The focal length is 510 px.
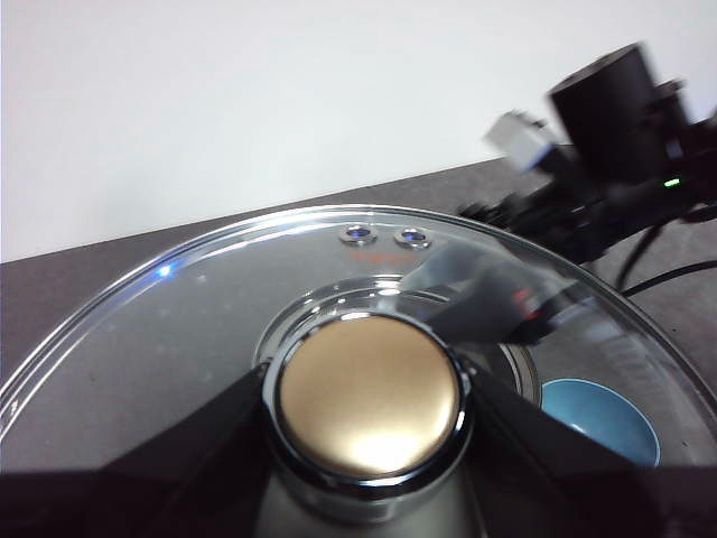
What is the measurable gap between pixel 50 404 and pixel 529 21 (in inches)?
37.95

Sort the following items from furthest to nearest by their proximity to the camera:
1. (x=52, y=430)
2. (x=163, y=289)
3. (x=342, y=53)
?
1. (x=342, y=53)
2. (x=163, y=289)
3. (x=52, y=430)

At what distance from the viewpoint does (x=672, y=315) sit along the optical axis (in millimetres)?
683

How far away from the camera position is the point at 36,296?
677 millimetres

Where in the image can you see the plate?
(593, 416)

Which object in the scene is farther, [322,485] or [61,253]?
[61,253]

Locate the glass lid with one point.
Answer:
(202,324)

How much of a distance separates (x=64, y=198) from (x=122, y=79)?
0.20 meters

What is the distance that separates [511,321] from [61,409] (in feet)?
0.54

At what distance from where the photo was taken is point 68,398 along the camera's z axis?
0.16 metres

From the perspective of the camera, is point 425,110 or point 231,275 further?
point 425,110

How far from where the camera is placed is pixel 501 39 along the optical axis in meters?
0.90

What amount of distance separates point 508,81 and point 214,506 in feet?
3.29

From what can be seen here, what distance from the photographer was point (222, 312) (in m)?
0.18

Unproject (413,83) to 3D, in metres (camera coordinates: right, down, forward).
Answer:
(0.081, -0.321, 0.878)

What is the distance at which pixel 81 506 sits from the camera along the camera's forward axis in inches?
2.08

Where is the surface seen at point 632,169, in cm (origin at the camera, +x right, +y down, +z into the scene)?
(16.4, -6.2, 31.6)

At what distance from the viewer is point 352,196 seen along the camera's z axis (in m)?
0.93

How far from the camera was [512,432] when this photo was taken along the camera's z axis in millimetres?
91
